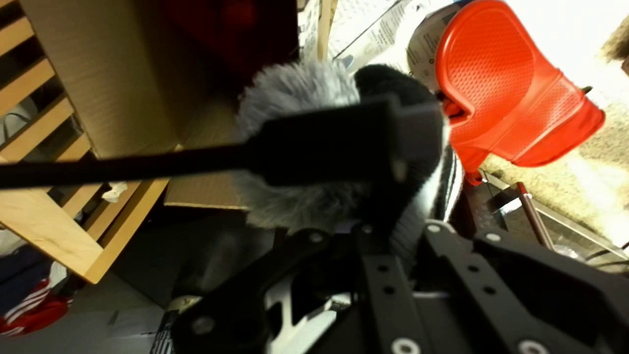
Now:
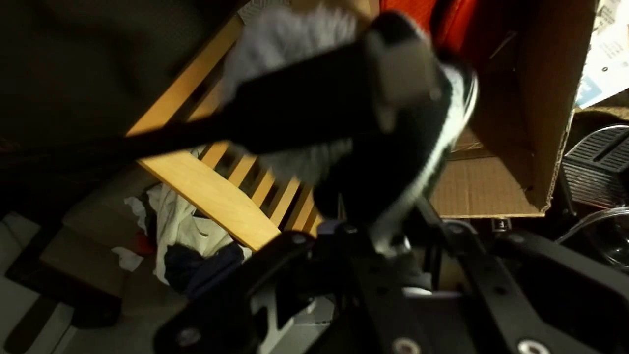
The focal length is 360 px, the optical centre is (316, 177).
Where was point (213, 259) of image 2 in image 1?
[10, 257]
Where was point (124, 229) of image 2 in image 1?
out of view
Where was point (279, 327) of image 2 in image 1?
on the gripper
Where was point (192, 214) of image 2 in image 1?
out of view
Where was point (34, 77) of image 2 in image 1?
out of view
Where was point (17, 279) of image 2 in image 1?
out of view
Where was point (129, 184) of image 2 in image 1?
out of view
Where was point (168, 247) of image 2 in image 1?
out of view
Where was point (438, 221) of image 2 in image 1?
on the gripper
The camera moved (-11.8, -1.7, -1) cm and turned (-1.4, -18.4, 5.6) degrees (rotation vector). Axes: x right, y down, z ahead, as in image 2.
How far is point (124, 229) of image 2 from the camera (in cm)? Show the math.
Same point in image 1: out of view, so can't triangulate
Depth by eye ≈ 195.7 cm
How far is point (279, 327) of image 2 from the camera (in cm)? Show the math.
Same point in image 1: it moves with the camera, so can't triangulate
Depth by eye ≈ 11.2 cm
